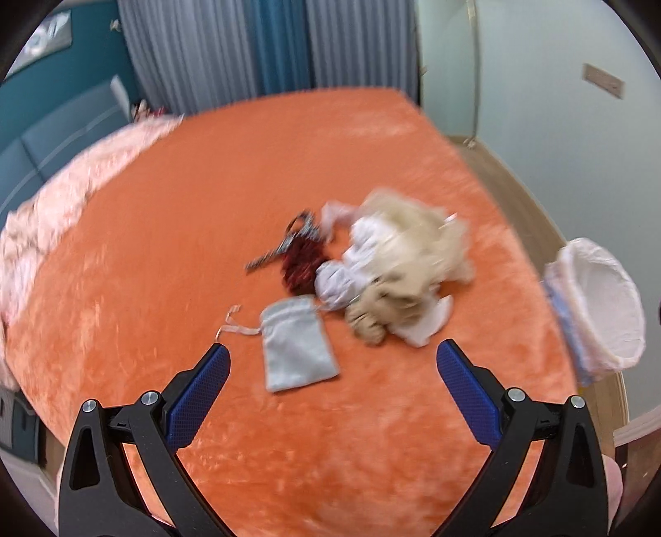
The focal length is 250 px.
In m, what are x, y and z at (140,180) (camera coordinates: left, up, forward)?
(0.716, 0.328, 0.709)

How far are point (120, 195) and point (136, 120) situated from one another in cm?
161.0

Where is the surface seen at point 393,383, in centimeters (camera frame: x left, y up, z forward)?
(-6.3, -11.8, 23.5)

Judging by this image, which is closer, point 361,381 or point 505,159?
point 361,381

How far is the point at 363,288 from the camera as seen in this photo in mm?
284

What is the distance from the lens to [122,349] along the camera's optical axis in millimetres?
272

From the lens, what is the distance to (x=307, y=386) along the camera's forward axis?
9.54 inches

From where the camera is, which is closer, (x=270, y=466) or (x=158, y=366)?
(x=270, y=466)

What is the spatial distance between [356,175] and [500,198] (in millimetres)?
1218

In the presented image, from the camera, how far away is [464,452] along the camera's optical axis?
0.563ft

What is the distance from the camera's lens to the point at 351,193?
1.518 feet

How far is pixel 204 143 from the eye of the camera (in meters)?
0.82

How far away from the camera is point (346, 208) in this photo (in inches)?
14.87

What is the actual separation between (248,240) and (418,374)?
0.32 m

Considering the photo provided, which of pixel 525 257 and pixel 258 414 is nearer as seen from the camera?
pixel 258 414

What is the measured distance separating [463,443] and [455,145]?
2139mm

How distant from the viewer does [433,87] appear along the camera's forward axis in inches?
59.14

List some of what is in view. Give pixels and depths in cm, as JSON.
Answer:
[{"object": "flat pale grey drawstring pouch", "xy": [298, 342], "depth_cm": 25.9}]
